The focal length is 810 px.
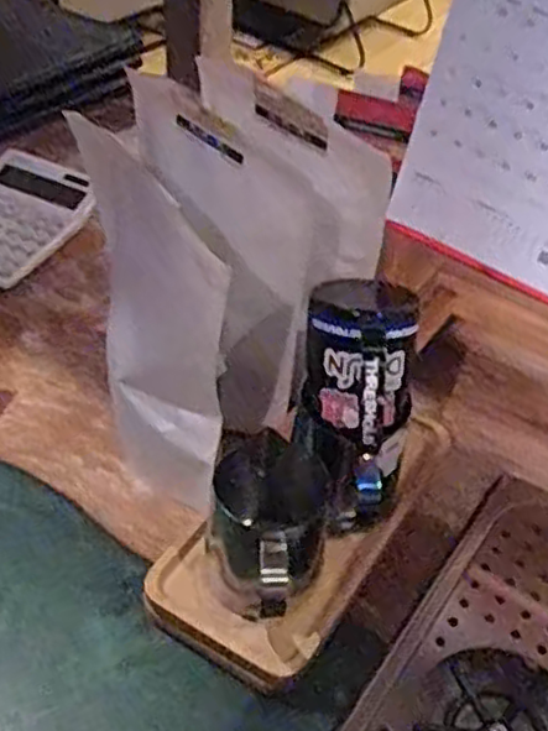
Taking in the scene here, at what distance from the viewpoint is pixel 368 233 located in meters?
0.65

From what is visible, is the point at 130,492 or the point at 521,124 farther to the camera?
the point at 130,492

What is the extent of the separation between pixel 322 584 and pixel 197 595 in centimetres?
9.1

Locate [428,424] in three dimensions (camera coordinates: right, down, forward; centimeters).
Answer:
(13.8, 5.3, 71.3)

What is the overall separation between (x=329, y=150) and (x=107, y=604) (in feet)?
1.24

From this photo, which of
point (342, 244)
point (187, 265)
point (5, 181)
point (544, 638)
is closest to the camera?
point (187, 265)

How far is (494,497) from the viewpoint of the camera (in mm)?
645

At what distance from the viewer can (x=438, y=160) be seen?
56.1cm

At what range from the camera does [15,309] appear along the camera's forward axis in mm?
850

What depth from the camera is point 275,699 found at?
0.55 meters

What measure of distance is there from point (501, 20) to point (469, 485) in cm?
36.8

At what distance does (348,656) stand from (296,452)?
15.9 centimetres

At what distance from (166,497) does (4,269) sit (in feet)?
1.14

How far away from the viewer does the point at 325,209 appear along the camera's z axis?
22.84 inches

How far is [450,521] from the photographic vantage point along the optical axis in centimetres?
66.6

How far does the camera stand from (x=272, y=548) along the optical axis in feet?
1.67

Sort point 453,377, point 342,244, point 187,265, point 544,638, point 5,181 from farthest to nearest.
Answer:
point 5,181 > point 453,377 > point 342,244 > point 544,638 > point 187,265

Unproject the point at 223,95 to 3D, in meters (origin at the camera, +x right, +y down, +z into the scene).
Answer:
(-0.039, -0.209, 0.648)

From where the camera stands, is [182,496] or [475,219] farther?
[182,496]

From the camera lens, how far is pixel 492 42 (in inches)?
19.98

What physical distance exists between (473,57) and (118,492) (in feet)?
1.41

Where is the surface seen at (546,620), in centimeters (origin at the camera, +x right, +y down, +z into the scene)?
(19.8, 18.5, 56.9)

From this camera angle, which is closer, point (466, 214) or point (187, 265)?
point (187, 265)
